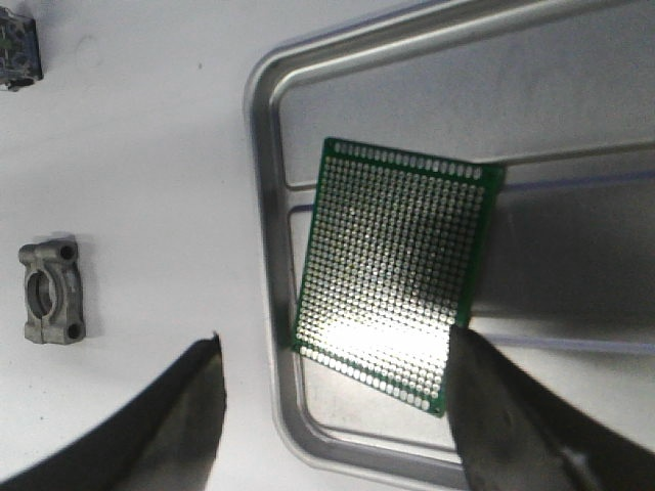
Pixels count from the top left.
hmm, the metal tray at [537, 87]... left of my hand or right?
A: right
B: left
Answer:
A
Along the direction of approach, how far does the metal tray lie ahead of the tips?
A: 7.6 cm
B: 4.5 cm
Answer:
B
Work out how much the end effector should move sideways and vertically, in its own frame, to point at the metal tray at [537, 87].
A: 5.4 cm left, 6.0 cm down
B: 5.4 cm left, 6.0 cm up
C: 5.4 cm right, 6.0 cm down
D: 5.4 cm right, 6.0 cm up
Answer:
D
